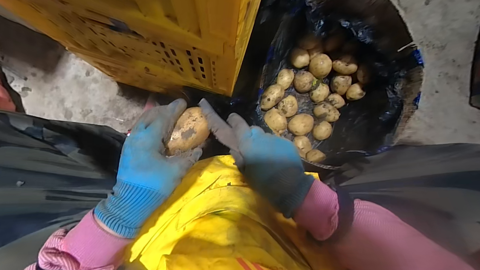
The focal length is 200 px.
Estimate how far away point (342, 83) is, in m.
0.709
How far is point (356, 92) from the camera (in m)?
0.697
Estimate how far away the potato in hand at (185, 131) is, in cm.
28.8
